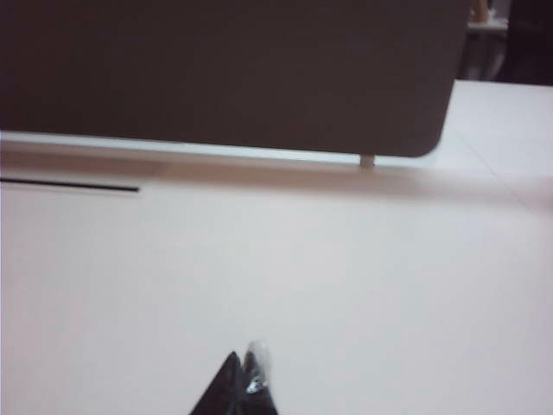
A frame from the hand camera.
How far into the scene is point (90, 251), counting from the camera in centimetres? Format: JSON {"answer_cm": 41.1}
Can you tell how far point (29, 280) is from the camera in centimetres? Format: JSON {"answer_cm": 36.7}
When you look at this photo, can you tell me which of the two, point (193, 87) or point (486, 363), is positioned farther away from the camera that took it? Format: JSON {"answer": "point (193, 87)"}
